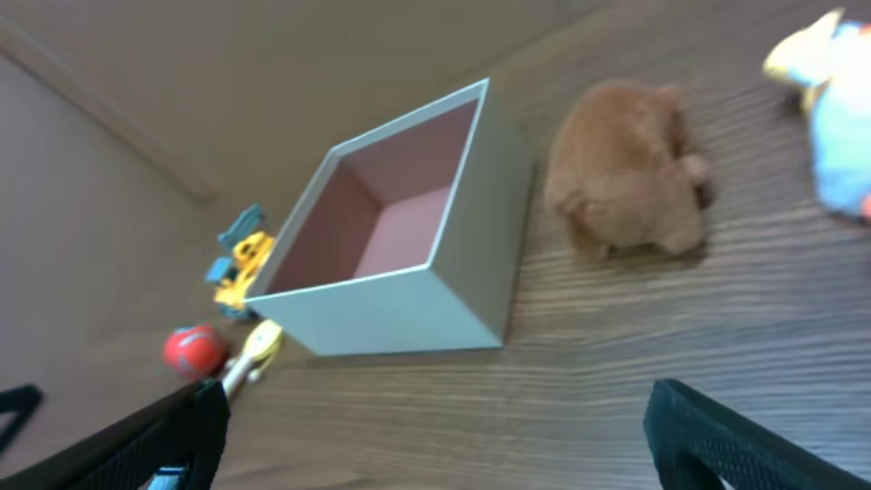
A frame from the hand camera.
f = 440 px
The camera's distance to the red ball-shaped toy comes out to 46.5 centimeters.
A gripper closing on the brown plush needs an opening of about 9.7 centimeters.
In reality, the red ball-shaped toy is 5.9 centimeters wide.
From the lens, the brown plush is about 24.3 centimeters away.
